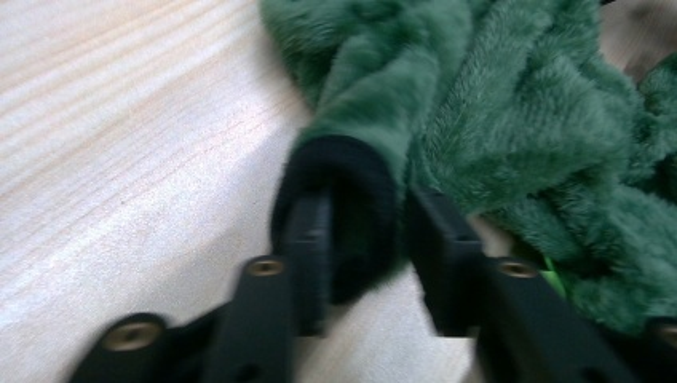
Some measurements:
Q: distance from camera to the black sleeve cuff seen at 339,211?
(1) 4.7 cm
(2) 17.3 cm
(3) 9.0 cm
(4) 2.4 cm
A: 3
Q: Checking: how far is point 371,149 from my camera right now?
(1) 5.2 cm
(2) 8.7 cm
A: 2
Q: Distance from camera to point 395,316: does it exceed 8 cm?
(1) No
(2) Yes
A: 2
Q: Estimate the camera's range to point 117,88.
(1) 11.3 cm
(2) 20.2 cm
(3) 64.4 cm
(4) 36.0 cm
A: 1
Q: How far is point 117,88 located from the black sleeve cuff seen at 339,211?
(1) 8.6 cm
(2) 16.5 cm
(3) 4.5 cm
(4) 31.8 cm
A: 1
Q: Estimate the distance between the camera and point 214,198.
(1) 11.0 cm
(2) 7.4 cm
A: 1
